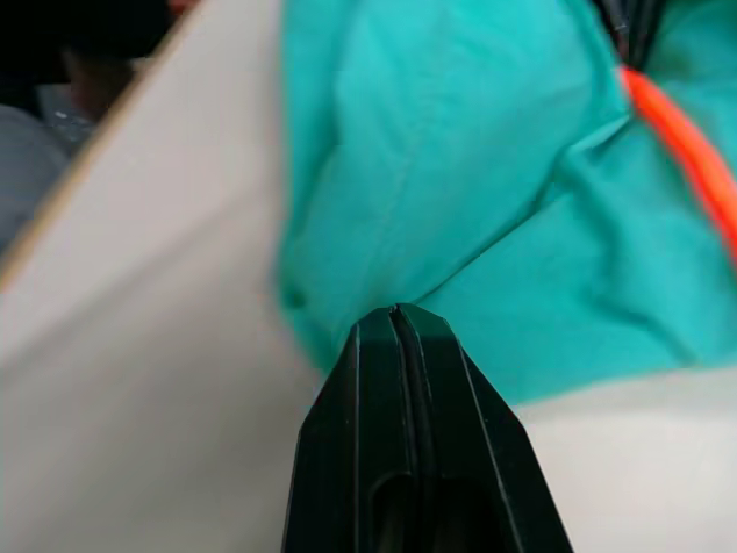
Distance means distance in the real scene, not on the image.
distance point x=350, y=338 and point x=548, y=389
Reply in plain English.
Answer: 5.3 cm or so.
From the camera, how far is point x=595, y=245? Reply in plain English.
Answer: Close to 10.9 cm.
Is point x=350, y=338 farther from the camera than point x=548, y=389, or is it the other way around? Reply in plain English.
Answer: The more distant is point x=548, y=389.
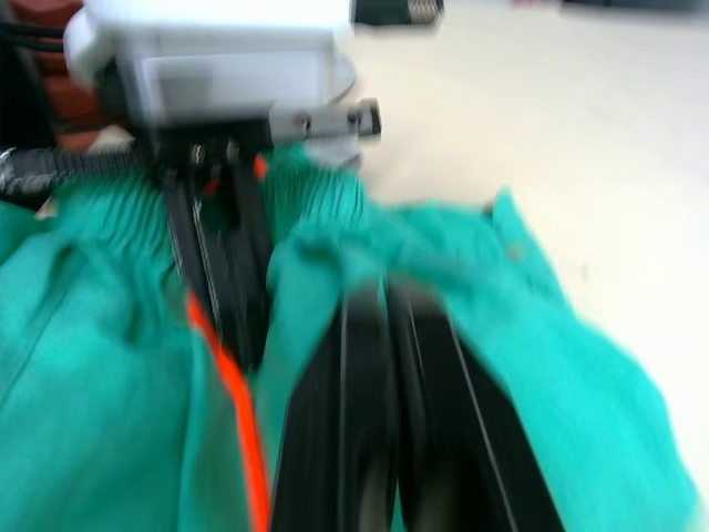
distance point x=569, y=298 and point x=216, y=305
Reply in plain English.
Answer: 16.0 cm or so.
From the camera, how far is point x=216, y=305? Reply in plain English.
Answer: Close to 12.5 cm.
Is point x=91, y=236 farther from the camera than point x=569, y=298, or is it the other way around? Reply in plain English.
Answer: The more distant is point x=569, y=298.
